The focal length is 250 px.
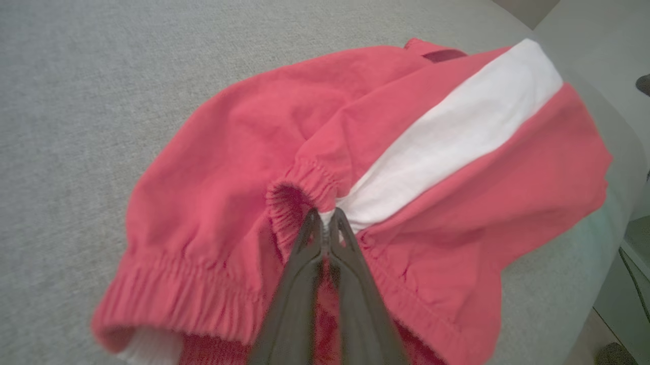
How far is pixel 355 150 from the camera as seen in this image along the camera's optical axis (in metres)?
0.115

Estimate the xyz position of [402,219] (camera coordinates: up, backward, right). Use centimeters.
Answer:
(-1.2, -10.9, 3.4)

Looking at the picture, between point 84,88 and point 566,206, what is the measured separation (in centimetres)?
27.0

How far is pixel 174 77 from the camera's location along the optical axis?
151 mm

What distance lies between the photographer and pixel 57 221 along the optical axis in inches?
3.97

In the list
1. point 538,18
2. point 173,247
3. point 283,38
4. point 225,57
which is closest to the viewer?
point 173,247

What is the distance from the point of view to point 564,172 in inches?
5.02

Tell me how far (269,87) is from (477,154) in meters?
0.110

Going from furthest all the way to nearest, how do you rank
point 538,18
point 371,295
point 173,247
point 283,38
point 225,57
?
1. point 538,18
2. point 283,38
3. point 225,57
4. point 173,247
5. point 371,295

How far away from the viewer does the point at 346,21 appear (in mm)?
242

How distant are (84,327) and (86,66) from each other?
0.477ft

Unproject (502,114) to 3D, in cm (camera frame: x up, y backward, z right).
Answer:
(3.8, -11.5, 8.4)

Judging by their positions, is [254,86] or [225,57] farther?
[225,57]

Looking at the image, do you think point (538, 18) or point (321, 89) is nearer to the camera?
point (321, 89)

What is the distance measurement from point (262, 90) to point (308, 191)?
0.234 ft

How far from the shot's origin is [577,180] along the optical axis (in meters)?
0.129

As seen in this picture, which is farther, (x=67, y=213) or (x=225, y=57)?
(x=225, y=57)

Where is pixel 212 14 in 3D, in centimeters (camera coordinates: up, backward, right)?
(14.5, -19.5, -9.1)

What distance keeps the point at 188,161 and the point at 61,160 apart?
0.065 meters

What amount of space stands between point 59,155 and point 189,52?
0.101 meters

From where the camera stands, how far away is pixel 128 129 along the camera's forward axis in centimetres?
12.8

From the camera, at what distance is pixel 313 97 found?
0.433 ft

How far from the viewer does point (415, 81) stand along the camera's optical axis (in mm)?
121
